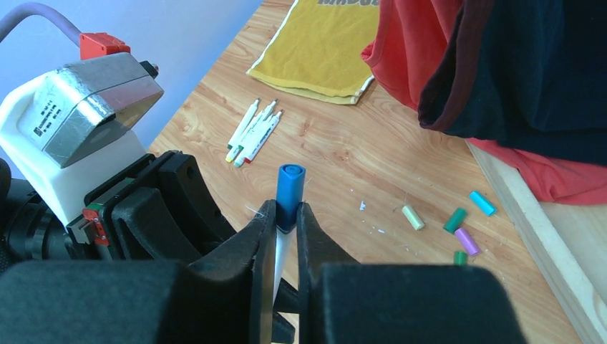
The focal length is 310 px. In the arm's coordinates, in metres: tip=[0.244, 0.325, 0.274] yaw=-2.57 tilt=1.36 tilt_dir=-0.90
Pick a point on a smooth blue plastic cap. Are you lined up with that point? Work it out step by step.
Smooth blue plastic cap: at (291, 172)
Spot straight below the gripper: (288, 210)
Error right in the image ≈ 0.009 m
Error up in the image ≈ 0.012 m
Image right, in the arm's axes = (cos(yaw), sin(yaw)) = (cos(-2.57), sin(-2.57)) = (-0.841, -0.541)
Image up, in the arm's axes = (-sin(yaw), cos(yaw)) = (0.541, -0.841)
Move = error right × image right + error up × image up = 0.009 × (-0.841, -0.541) + 0.012 × (0.541, -0.841) = (-0.001, -0.015) m
New position = tip + move = (0.244, 0.325) + (-0.001, -0.015) = (0.243, 0.310) m
Distance to move = √((-0.001)² + (-0.015)²) = 0.015 m
Lined up (within 0.02 m)? 0.015 < 0.02, so yes
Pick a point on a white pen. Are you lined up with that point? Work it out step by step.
White pen: at (243, 125)
Spot straight below the gripper: (288, 210)
Error right in the image ≈ -0.224 m
Error up in the image ≈ 0.277 m
Image right, in the arm's axes = (cos(yaw), sin(yaw)) = (cos(-2.57), sin(-2.57)) = (-0.841, -0.541)
Image up, in the arm's axes = (-sin(yaw), cos(yaw)) = (0.541, -0.841)
Move = error right × image right + error up × image up = -0.224 × (-0.841, -0.541) + 0.277 × (0.541, -0.841) = (0.338, -0.112) m
New position = tip + move = (0.244, 0.325) + (0.338, -0.112) = (0.582, 0.213) m
Distance to move = √(0.338² + (-0.112)²) = 0.356 m
Lined up (within 0.02 m)? 0.356 ≥ 0.02, so no
